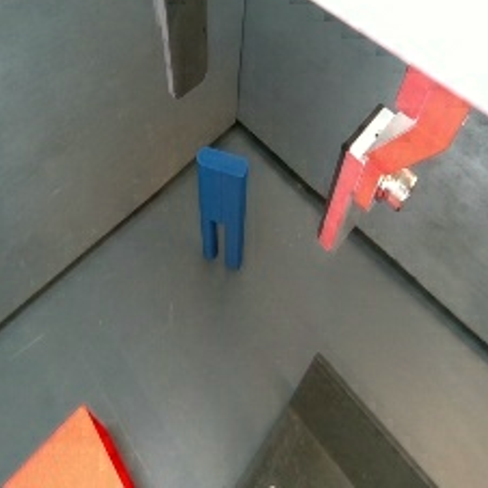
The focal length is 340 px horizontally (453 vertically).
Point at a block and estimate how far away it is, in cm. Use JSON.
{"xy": [223, 175], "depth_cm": 25.5}
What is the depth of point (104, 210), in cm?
33.5
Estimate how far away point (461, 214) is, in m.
0.29
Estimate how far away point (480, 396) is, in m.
0.28
